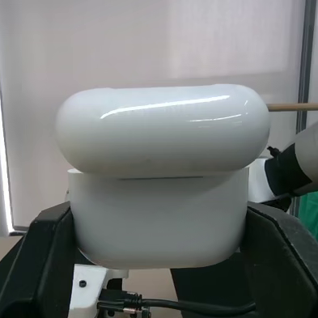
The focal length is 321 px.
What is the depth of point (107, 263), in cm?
9.2
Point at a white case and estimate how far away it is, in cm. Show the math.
Location: (159, 213)
Endpoints: (74, 219), (245, 218)
Apparent size = √((245 − 74)² + (219 − 218)²) = 171 px
Actual size ≈ 4.8 cm
Depth = focal length × actual size ÷ apparent size = 321 × 4.8 ÷ 171 = 9.0 cm
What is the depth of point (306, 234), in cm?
7.2
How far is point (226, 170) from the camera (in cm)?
7.7
